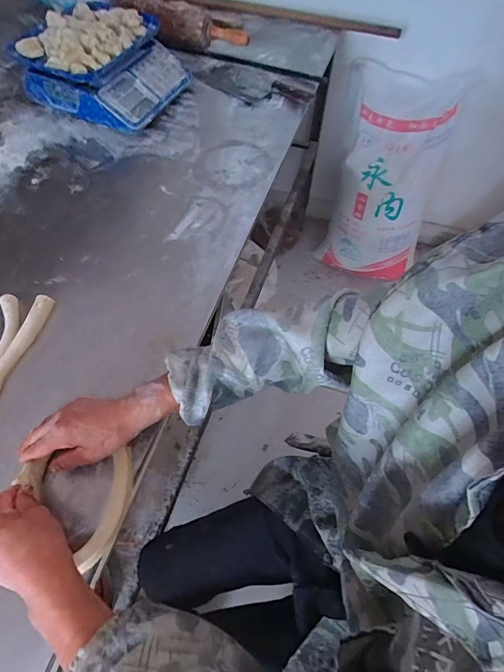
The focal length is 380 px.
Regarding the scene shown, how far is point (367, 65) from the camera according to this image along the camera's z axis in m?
1.087

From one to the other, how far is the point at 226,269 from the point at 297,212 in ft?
3.516

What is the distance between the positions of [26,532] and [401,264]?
5.361 ft

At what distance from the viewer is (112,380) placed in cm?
56.4

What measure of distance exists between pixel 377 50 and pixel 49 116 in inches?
34.91

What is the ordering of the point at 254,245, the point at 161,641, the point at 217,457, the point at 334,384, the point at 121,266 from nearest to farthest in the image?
the point at 161,641 < the point at 334,384 < the point at 121,266 < the point at 217,457 < the point at 254,245

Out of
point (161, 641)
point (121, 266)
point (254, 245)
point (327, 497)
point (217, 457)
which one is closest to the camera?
point (161, 641)

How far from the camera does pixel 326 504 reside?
0.586 meters

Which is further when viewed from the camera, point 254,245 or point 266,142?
point 254,245

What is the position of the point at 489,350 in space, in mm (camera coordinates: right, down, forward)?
(167, 10, 263)

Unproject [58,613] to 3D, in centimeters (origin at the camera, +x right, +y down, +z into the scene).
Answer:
(-17.3, 24.7, 33.5)

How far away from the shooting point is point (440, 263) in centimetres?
30.7

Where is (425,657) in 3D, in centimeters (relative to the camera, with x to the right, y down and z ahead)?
(11.7, 21.7, 25.4)

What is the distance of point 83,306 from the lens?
0.620m

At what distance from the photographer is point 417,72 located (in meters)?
1.198

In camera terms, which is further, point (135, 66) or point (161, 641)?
point (135, 66)

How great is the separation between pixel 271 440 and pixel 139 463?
0.854 meters

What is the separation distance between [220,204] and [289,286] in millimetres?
912

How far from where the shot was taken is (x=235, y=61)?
3.035ft

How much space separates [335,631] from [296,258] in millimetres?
1398

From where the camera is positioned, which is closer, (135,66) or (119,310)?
(119,310)

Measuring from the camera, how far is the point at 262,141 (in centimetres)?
82.1

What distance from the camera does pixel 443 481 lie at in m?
0.268
